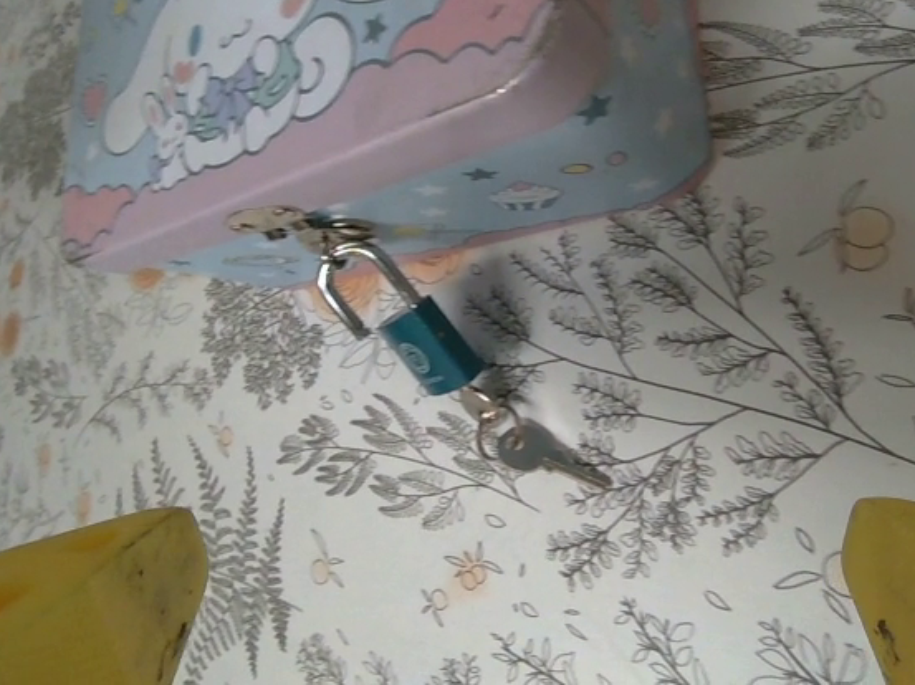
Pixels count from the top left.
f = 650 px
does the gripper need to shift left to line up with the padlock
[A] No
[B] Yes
B

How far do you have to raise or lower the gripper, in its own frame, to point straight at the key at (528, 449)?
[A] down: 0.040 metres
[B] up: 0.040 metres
A

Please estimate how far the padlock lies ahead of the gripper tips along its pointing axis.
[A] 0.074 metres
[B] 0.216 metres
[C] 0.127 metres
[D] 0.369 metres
A

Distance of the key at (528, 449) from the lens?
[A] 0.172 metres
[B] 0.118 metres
A

